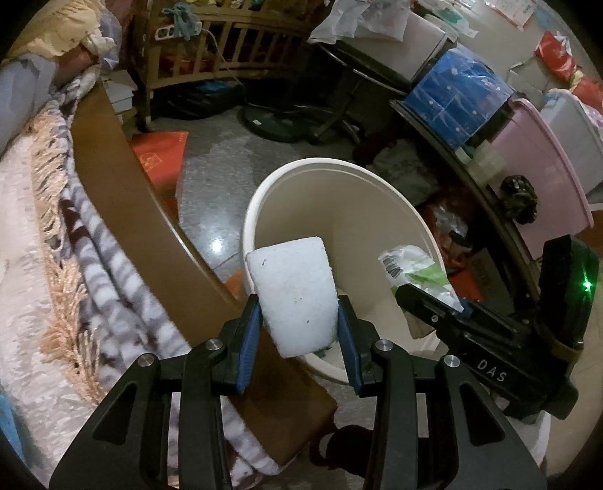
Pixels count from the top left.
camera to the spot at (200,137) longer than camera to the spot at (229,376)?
Yep

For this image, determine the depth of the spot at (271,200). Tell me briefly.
I'd estimate 236 mm.

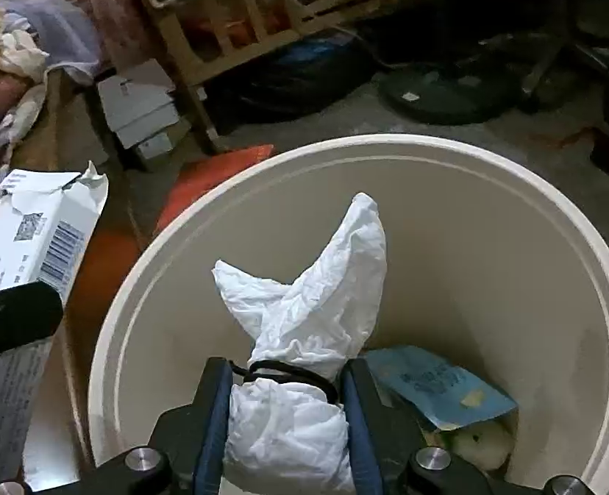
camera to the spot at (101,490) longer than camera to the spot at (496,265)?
Nope

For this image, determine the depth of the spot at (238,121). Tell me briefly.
I'd estimate 1154 mm.

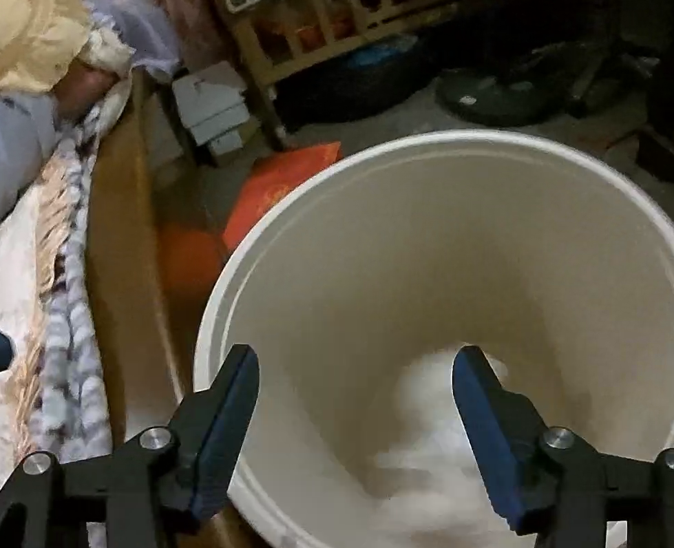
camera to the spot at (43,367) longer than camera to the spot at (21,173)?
Nope

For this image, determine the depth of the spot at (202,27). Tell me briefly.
I'd estimate 1244 mm.

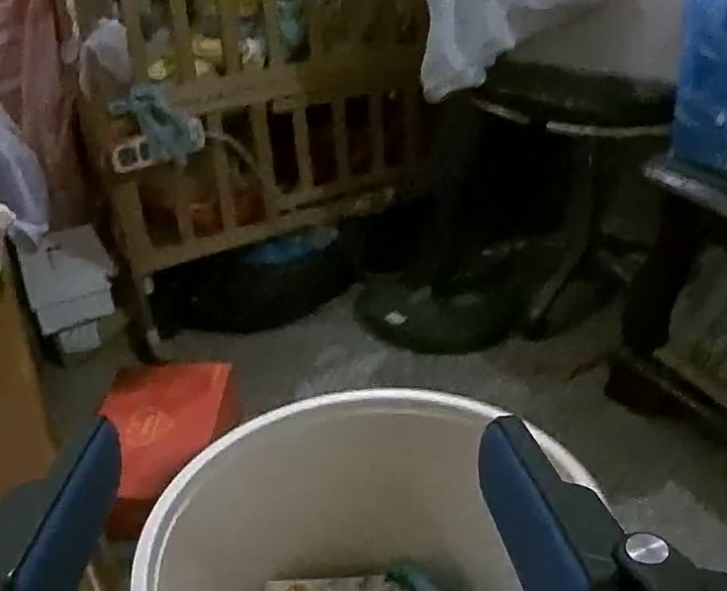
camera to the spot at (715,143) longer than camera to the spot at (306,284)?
Nope

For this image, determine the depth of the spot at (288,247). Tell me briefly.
I'd estimate 1272 mm.

